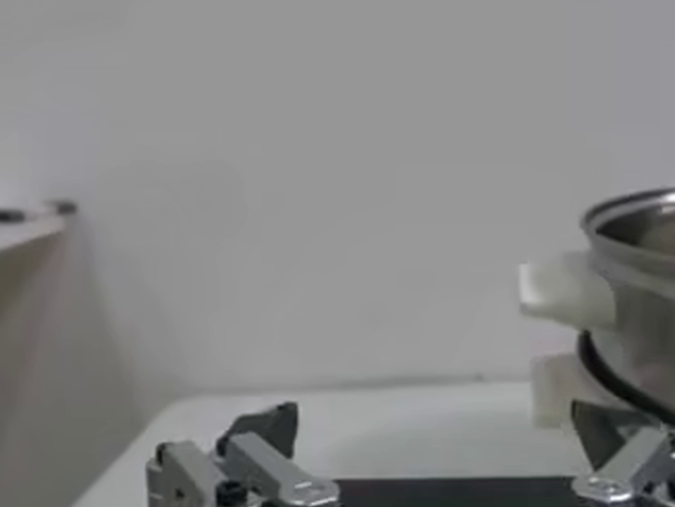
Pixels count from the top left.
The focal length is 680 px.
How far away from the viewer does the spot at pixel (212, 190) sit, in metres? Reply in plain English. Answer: 0.721 meters.
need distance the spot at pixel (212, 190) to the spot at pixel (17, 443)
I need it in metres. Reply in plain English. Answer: Somewhere around 0.380 meters.
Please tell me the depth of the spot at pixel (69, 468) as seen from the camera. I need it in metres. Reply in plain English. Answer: Close to 0.810 meters.
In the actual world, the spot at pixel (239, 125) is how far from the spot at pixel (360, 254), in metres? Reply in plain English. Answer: My estimate is 0.179 meters.
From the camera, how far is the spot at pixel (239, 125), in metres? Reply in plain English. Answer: The camera is 0.703 meters from the spot at pixel (239, 125).
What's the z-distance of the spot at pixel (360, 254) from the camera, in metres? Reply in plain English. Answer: It's 0.709 meters away.
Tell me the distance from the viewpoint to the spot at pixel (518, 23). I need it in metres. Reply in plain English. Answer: About 0.634 meters.
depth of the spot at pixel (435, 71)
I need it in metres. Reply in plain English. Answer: I'd say 0.658 meters.
